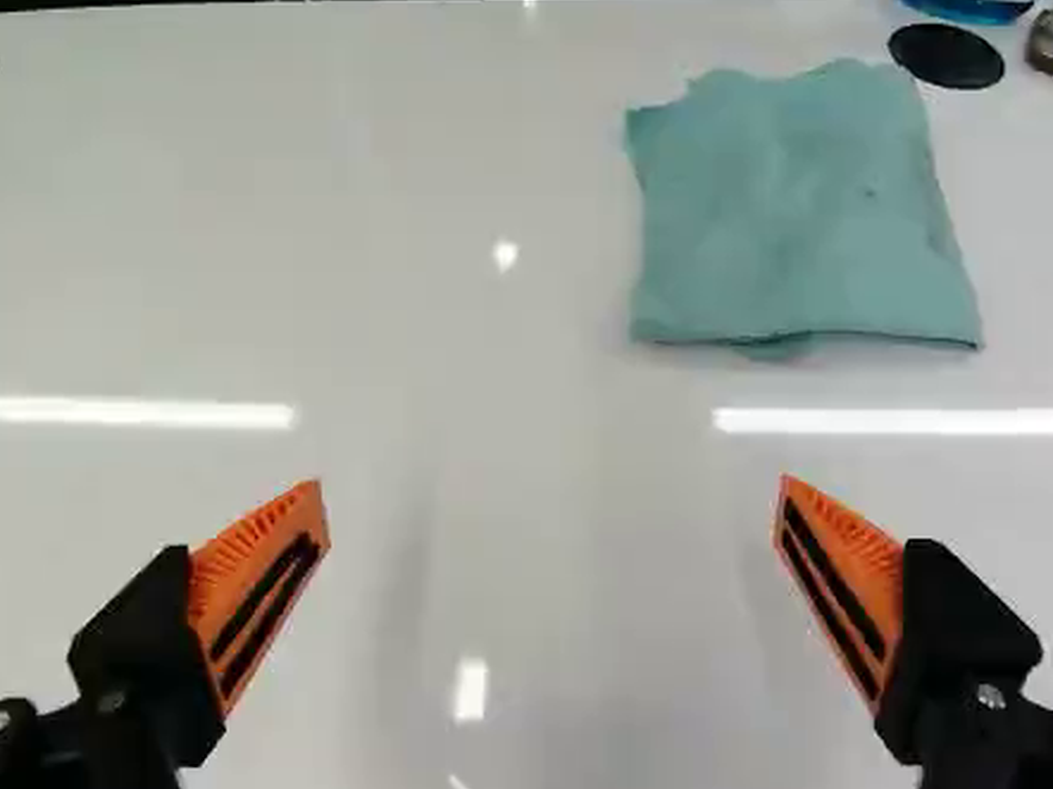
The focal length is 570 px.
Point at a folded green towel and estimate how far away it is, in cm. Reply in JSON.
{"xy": [799, 203], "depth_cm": 33.7}
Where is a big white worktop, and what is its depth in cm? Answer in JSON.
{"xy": [237, 253], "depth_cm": 35.5}
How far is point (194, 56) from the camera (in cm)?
46.4
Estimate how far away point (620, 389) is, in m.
0.30
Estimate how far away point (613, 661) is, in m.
0.24
